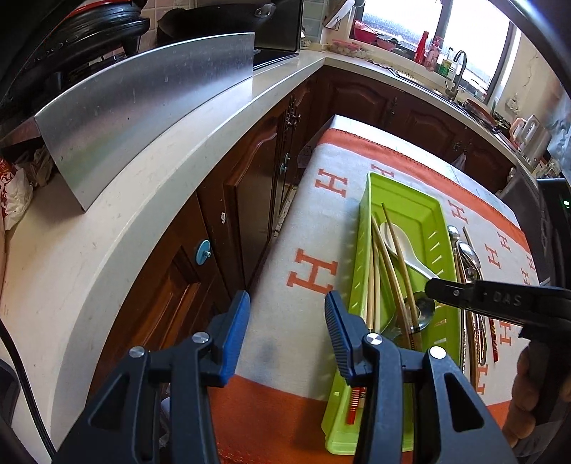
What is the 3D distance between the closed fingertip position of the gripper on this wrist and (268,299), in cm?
7.8

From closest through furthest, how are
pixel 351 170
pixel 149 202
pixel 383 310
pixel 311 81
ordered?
pixel 149 202 < pixel 383 310 < pixel 351 170 < pixel 311 81

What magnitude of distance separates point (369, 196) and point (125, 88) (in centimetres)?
26.6

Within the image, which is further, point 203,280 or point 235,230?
point 235,230

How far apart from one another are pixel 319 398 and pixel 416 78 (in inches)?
63.02

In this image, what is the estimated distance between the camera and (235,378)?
159mm

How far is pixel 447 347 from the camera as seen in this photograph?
0.154 meters

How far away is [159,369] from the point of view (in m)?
0.062

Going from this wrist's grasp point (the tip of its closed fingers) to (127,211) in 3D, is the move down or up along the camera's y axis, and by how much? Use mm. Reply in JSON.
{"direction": "up", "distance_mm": 56}

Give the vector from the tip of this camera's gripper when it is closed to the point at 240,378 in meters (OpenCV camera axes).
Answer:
(-0.037, 0.082, 0.029)

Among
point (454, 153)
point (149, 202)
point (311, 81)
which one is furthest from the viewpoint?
point (454, 153)

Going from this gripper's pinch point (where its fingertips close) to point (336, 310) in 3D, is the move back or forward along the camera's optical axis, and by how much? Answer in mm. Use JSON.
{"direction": "back", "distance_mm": 29}

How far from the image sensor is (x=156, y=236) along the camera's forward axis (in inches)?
5.92

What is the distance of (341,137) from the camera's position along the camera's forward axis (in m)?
0.391

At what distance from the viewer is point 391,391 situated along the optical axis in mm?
49

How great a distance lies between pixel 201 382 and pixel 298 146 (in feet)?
2.694

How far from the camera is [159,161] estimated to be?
0.153 metres

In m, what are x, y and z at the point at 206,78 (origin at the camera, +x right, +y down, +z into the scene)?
(-0.096, -0.201, 0.201)

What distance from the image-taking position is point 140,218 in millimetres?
126

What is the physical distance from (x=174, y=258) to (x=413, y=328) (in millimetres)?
273

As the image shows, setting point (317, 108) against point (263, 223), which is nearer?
point (263, 223)

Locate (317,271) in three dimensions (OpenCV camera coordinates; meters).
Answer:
(0.035, 0.031, 0.227)

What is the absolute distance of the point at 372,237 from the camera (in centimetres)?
24.8

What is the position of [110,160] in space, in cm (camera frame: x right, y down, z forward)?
(-14.2, -6.6, 12.8)

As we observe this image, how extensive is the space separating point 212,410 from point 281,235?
0.198 m

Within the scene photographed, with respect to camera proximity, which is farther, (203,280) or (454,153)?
(454,153)

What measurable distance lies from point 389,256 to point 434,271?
2.55 inches
